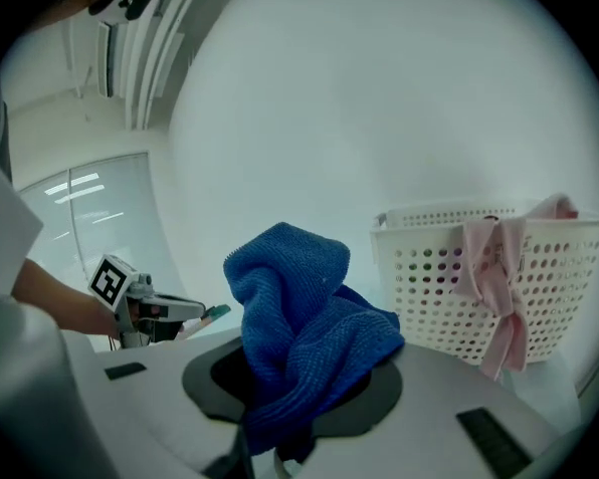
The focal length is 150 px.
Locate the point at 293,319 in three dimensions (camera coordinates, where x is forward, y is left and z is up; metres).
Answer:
(0.068, 0.002, -0.039)

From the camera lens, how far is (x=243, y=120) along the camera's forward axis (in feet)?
1.803

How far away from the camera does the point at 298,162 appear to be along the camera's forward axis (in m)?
0.472

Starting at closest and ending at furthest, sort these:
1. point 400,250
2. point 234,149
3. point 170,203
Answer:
point 400,250
point 234,149
point 170,203

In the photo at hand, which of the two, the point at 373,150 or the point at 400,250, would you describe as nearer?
the point at 400,250

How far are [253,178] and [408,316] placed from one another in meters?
0.682

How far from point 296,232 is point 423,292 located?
183 mm

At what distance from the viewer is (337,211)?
45.0 cm

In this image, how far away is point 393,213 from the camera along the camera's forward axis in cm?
35.4

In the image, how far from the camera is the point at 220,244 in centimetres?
93.2

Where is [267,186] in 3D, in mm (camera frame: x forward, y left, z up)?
(587, 126, 216)

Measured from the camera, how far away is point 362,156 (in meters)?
0.356

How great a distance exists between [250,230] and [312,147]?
46.9 cm

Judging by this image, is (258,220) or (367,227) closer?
(367,227)

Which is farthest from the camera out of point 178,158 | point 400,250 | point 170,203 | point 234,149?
point 170,203

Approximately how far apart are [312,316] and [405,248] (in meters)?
0.147

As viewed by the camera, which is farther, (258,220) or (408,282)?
(258,220)

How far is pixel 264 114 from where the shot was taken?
1.583ft

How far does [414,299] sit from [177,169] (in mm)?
1904

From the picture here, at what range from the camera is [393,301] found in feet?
0.611

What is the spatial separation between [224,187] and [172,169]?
129.1 cm

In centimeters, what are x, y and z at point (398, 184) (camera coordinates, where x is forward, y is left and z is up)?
(32.6, -24.2, 13.6)

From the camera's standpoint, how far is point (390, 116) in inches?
11.03
